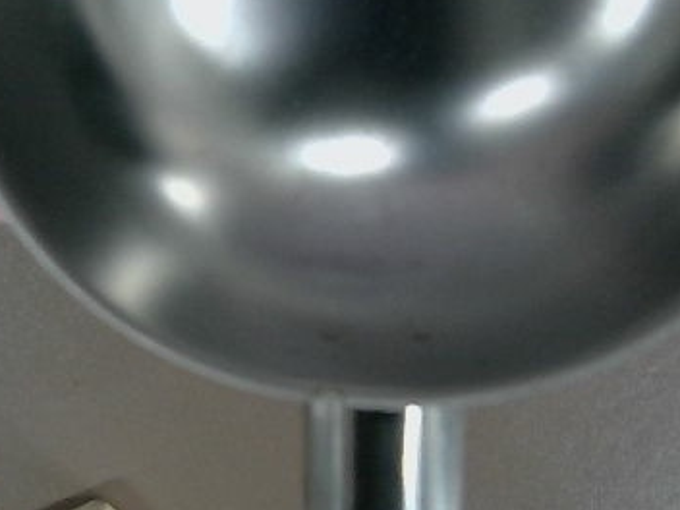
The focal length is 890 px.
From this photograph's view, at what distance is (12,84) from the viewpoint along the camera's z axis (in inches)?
4.13

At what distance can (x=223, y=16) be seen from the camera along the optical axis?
0.109 m

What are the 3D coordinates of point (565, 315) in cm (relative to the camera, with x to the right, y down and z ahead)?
(2.5, 0.7, 10.1)

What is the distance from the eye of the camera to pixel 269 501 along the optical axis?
10.52 inches

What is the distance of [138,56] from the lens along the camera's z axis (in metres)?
0.108

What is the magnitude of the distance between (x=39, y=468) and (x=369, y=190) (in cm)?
19.6

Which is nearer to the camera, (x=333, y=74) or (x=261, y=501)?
(x=333, y=74)

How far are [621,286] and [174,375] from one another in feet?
0.536

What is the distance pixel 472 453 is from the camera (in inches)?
10.09

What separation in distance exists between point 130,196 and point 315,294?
2.6 cm

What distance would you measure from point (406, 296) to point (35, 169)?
4.7cm

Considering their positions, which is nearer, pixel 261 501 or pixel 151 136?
pixel 151 136

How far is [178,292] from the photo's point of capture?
0.342ft

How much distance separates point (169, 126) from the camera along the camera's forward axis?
0.354 ft

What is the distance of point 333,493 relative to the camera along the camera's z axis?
3.95 inches

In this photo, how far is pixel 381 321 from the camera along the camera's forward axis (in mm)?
101

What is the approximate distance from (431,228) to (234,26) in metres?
0.035

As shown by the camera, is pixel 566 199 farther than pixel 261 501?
No

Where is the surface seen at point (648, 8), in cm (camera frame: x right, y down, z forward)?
(3.5, -2.8, 10.4)

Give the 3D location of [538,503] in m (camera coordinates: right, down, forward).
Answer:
(0.058, 0.073, 0.266)

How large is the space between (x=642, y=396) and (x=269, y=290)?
0.171 m
